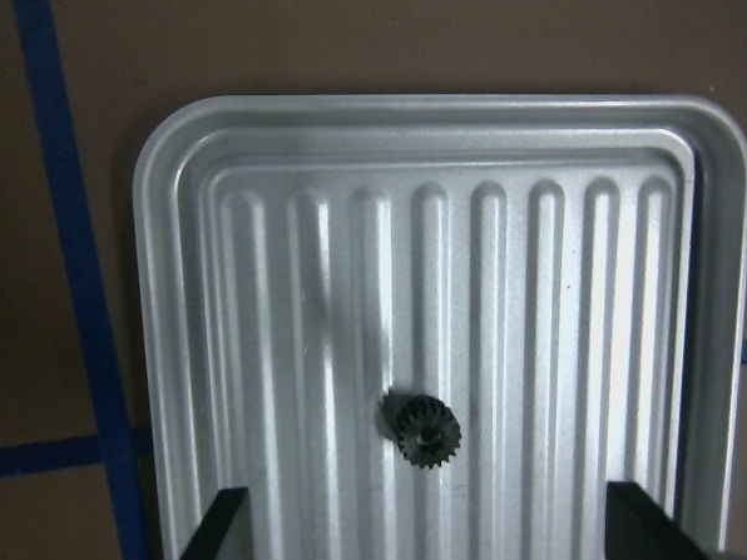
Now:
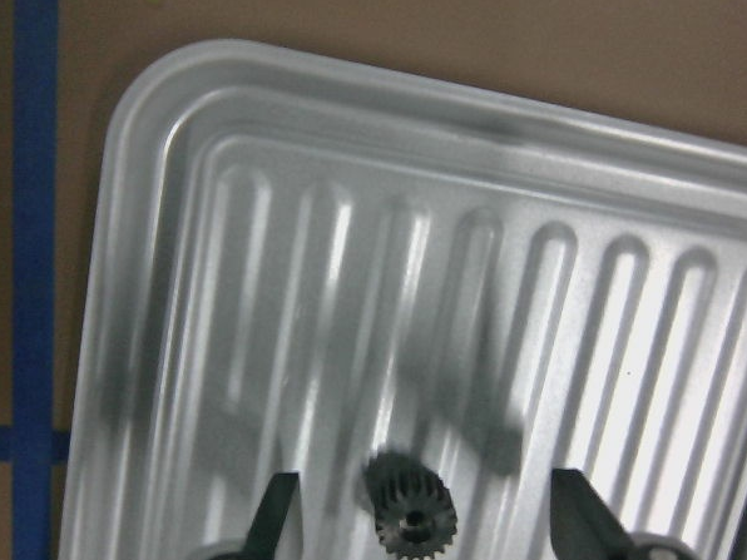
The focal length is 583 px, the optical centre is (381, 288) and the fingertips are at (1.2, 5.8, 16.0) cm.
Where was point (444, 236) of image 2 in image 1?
[403, 211]
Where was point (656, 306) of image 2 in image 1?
[577, 231]
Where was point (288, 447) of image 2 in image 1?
[318, 402]
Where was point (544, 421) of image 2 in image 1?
[511, 338]
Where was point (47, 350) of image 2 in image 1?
[114, 368]
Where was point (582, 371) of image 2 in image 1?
[532, 293]
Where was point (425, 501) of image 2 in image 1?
[432, 418]
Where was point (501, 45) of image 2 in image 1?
[415, 56]
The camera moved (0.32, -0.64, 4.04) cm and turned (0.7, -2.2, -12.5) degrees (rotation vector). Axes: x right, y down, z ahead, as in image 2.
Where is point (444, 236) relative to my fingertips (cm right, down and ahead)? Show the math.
Same point in image 1: (403, 211)
Lens distortion: small
Without the rotation = (403, 211) rotated by (-0.7, 2.2, 12.5) degrees = (441, 227)
Parallax in y = 227 − 236 = -9 px, too small to triangulate
Depth ≈ 14.9 cm
Right of the camera = (x − centre x) × depth / focal length = (444 − 381) × 14.9 / 583 = 1.6 cm
Down from the camera = (y − centre y) × depth / focal length = (236 − 288) × 14.9 / 583 = -1.3 cm
Offset = (right, down, depth) − fingertips = (1.6, -1.3, 14.9) − (1.2, 5.8, 16.0) = (0.4, -7.1, -1.1) cm
Between the fingers? no
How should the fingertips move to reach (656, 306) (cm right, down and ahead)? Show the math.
Same point in image 1: (577, 231)
Lens distortion: small
Without the rotation = (577, 231) rotated by (-0.7, 2.2, 12.5) degrees = (609, 284)
Parallax in x = 609 − 656 = -47 px
Pixels from centre = 609 − 381 = 228 px
Depth = (focal length × move right − pixels from centre × move ahead) / parallax = (583 × 0.32 − 228 × 4.04) / (-47) = (186.56 − 921.12) / (-47) = -734.56 / (-47) = 15.6 cm
Right of the camera = (x − centre x) × depth / focal length = (656 − 381) × 15.6 / 583 = 7.4 cm
Down from the camera = (y − centre y) × depth / focal length = (306 − 288) × 15.6 / 583 = 0.5 cm
Offset = (right, down, depth) − fingertips = (7.4, 0.5, 15.6) − (1.2, 5.8, 16.0) = (6.2, -5.3, -0.4) cm
Between the fingers? no
